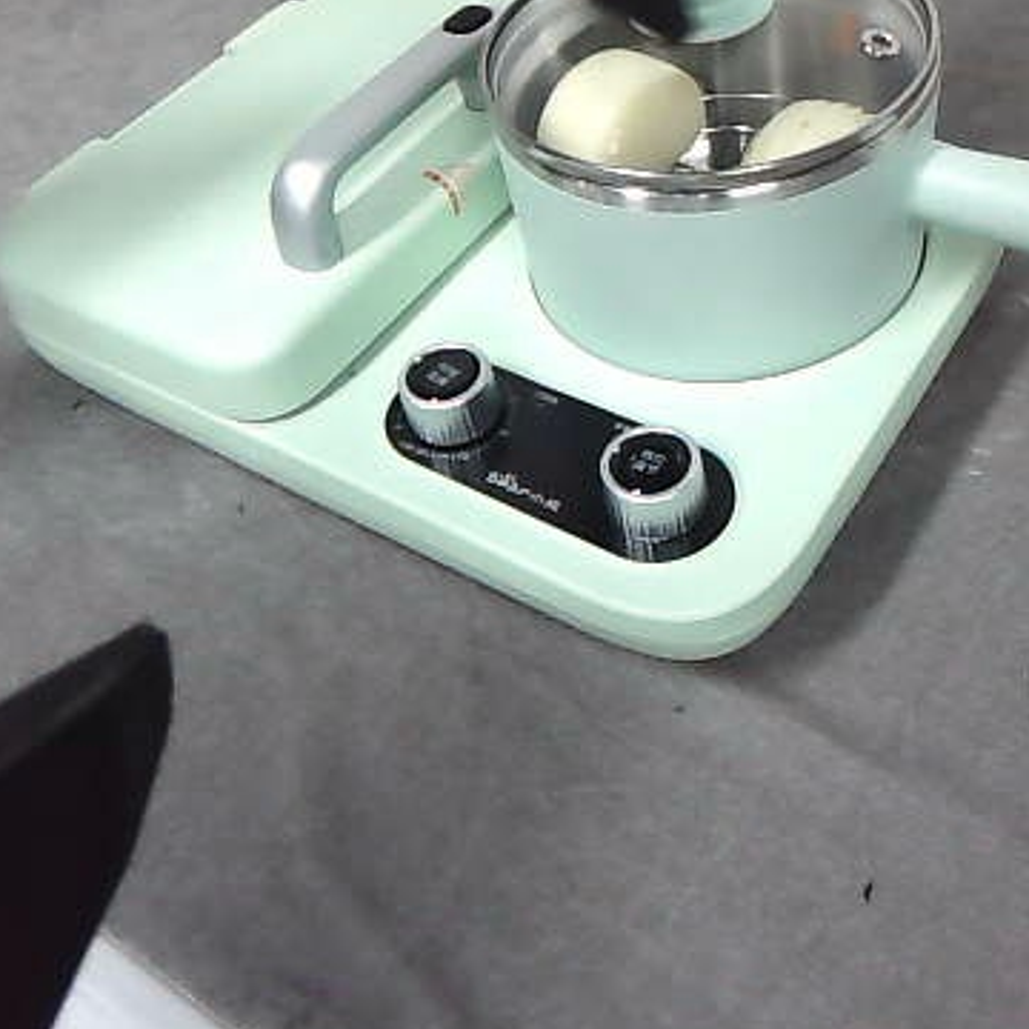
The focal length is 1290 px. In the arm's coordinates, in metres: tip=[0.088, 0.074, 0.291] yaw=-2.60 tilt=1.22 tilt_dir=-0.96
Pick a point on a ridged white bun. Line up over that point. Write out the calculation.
Ridged white bun: pixel (807, 130)
Where the gripper would land: below the image
Gap right in the image ≈ 0.044 m
Gap up in the image ≈ 0.299 m
Image right, in the arm's axes = (cos(yaw), sin(yaw)) = (cos(-2.60), sin(-2.60)) = (-0.857, -0.516)
Image up, in the arm's axes = (-sin(yaw), cos(yaw)) = (0.516, -0.857)
Move = gap right · image right + gap up · image up = 0.044 · (-0.857, -0.516) + 0.299 · (0.516, -0.857) = (0.117, -0.279) m
Goal = tip + move = (0.088, 0.074) + (0.117, -0.279) = (0.205, -0.205) m
Distance to move = √(0.117² + (-0.279)²) = 0.303 m
Lined up already (within 0.02 m)? 0.303 ≥ 0.02, so no
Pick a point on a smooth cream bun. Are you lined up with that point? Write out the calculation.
Smooth cream bun: pixel (618, 112)
Where the gripper would land: below the image
Gap right in the image ≈ -0.019 m
Gap up in the image ≈ 0.330 m
Image right, in the arm's axes = (cos(yaw), sin(yaw)) = (cos(-2.60), sin(-2.60)) = (-0.857, -0.516)
Image up, in the arm's axes = (-sin(yaw), cos(yaw)) = (0.516, -0.857)
Move = gap right · image right + gap up · image up = -0.019 · (-0.857, -0.516) + 0.330 · (0.516, -0.857) = (0.187, -0.273) m
Goal = tip + move = (0.088, 0.074) + (0.187, -0.273) = (0.275, -0.199) m
Distance to move = √(0.187² + (-0.273)²) = 0.331 m
Lined up (within 0.02 m)? 0.331 ≥ 0.02, so no
